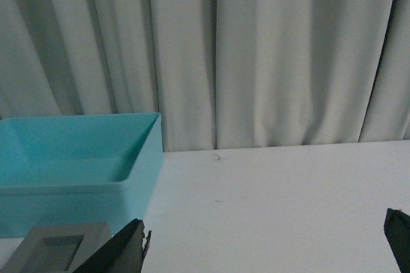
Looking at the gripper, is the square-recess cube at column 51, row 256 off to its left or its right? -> Left
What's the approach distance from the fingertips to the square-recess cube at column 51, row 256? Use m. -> 0.164 m
